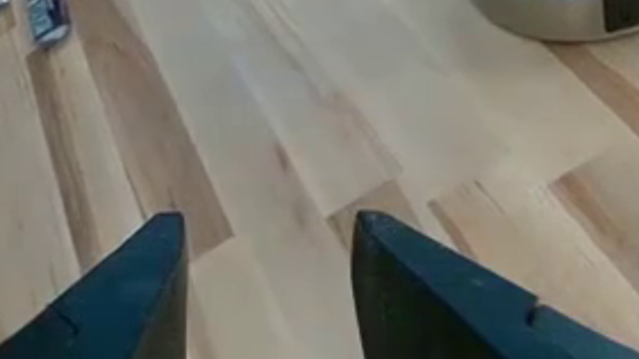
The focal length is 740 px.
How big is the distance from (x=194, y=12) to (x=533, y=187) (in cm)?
24.5

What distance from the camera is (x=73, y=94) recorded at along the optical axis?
0.474m

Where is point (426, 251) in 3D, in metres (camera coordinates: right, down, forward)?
(0.013, 0.009, 0.095)

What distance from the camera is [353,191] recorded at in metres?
0.369

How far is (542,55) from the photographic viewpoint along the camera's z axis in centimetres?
37.1

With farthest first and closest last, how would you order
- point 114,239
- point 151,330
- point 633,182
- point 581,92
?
point 114,239 → point 581,92 → point 633,182 → point 151,330

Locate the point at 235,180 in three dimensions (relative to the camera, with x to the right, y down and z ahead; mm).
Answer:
(-46, 0, 395)

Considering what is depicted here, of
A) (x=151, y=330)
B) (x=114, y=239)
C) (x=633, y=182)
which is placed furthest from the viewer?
(x=114, y=239)

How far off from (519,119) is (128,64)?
0.815 feet

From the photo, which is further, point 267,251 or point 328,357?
point 267,251

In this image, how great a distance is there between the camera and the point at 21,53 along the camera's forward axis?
516mm

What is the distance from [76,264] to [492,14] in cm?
25.9

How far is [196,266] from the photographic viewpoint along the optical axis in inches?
14.90

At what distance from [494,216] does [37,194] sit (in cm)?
27.0

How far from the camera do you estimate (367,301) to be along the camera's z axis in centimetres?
10.1

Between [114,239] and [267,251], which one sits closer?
[267,251]

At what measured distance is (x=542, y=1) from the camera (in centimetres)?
35.1

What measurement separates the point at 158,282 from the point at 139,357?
0.012 metres

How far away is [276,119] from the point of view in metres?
0.407

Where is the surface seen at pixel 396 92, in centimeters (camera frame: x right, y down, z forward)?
(3.8, -4.6, 38.9)

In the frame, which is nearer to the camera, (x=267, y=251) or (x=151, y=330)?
(x=151, y=330)

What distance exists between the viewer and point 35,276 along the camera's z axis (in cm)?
41.0

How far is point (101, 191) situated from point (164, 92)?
0.241 feet
